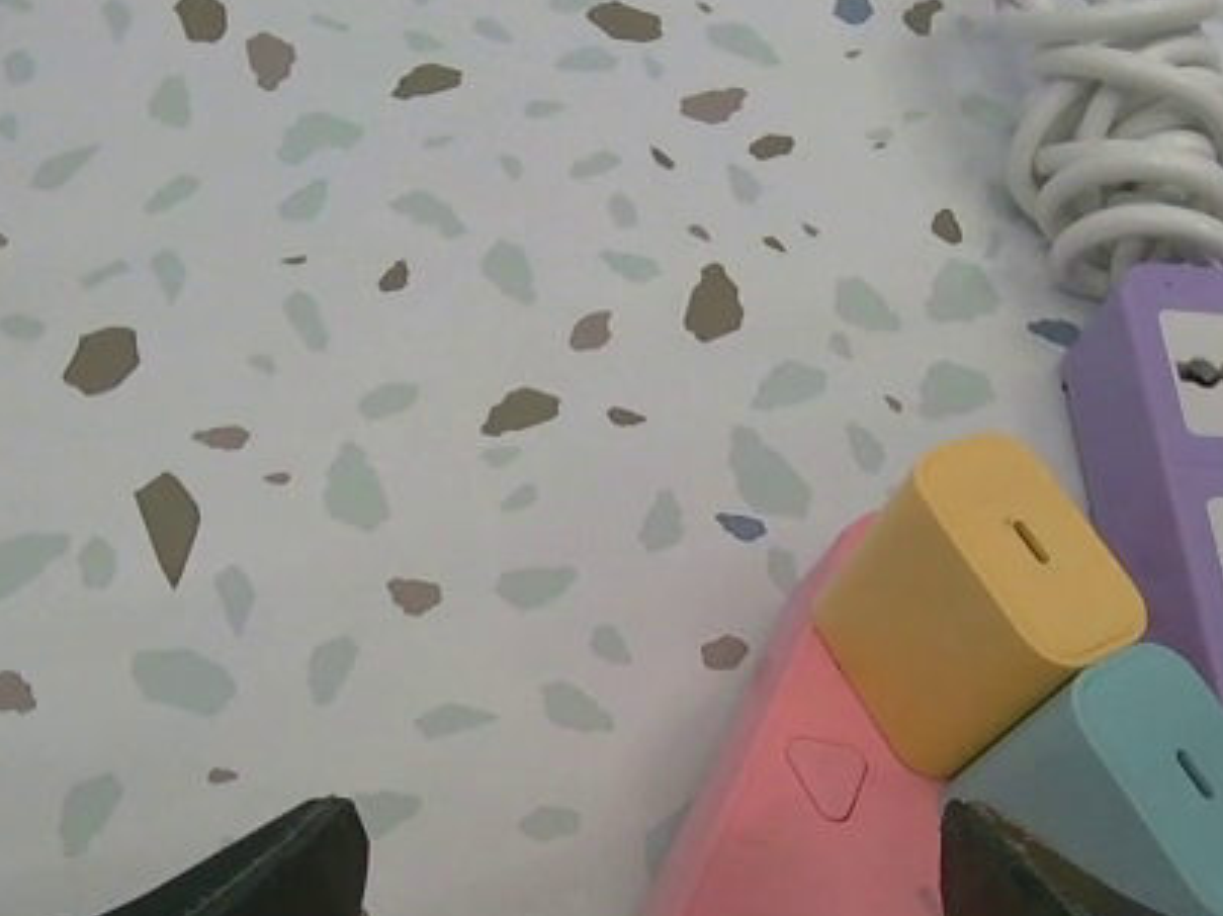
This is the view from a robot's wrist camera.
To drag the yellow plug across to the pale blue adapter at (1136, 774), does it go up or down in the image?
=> down
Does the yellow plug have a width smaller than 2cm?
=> nope
